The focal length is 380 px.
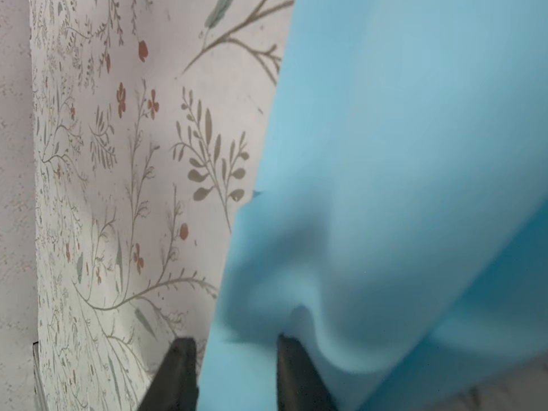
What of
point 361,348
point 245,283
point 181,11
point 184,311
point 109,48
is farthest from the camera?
point 109,48

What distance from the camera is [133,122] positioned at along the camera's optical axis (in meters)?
0.183

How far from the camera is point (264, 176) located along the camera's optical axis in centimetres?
10.0

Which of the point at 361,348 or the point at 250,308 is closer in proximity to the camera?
the point at 361,348

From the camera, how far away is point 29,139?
55.5 centimetres

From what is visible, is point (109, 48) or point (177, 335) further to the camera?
point (109, 48)

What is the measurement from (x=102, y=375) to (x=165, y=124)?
0.197 meters

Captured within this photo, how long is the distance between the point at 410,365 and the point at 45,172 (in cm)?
46.7

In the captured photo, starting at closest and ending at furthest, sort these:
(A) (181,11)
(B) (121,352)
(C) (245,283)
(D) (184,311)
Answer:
(C) (245,283)
(A) (181,11)
(D) (184,311)
(B) (121,352)

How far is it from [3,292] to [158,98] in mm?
597

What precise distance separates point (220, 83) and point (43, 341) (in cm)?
54.8

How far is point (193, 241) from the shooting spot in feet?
0.469

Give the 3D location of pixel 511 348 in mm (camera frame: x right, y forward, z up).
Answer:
(35, 63, -19)

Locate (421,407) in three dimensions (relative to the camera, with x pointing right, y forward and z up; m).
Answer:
(0.026, 0.078, -0.034)

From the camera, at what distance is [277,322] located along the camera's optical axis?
4.09 inches

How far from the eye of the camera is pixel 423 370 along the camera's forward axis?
74mm

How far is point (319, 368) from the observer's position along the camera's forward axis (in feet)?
0.297

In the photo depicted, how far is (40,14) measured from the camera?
38.8 centimetres

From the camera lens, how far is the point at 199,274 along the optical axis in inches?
5.61

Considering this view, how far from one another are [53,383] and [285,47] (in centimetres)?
52.2

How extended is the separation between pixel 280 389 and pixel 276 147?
0.052 meters

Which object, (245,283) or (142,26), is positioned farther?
(142,26)

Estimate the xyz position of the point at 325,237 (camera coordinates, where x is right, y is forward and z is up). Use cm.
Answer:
(1.1, 8.5, -0.6)
